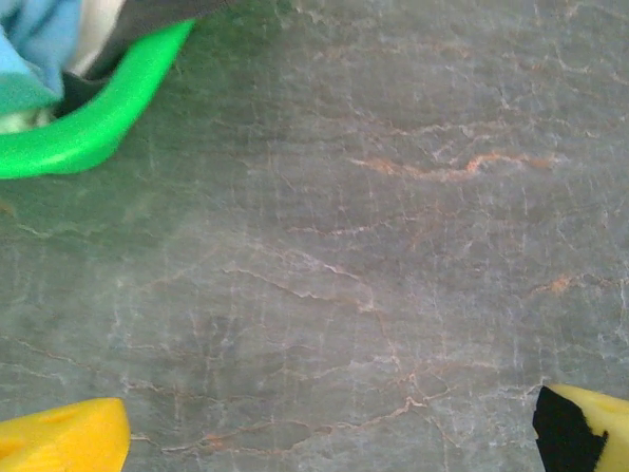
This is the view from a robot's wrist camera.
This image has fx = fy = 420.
1. In gripper-forward terms, how far away is the cloth at 35,32 from the tips?
(A) 0.198 metres (B) 0.089 metres (C) 0.295 metres (D) 0.133 metres
(D) 0.133 metres
2. The cloth at 35,32, left or right of the fingertips, and how much?
(A) left by 0.129 metres (B) right by 0.129 metres
(A) left by 0.129 metres
3. In the gripper's frame of reference, is the cloth at 35,32 up or down from the jaws' axis, and how much?
(A) up by 0.081 metres (B) down by 0.081 metres
(A) up by 0.081 metres
